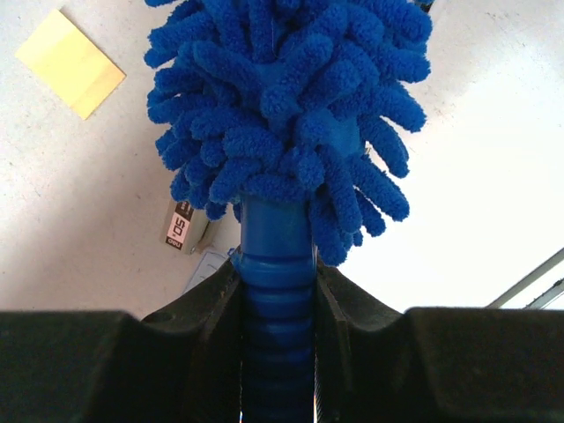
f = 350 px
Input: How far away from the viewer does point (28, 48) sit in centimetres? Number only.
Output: 28.7
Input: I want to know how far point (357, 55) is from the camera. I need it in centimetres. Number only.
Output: 9.1
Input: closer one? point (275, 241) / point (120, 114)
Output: point (275, 241)
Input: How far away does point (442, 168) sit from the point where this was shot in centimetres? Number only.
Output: 25.4
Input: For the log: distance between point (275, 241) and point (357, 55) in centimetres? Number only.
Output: 5.6
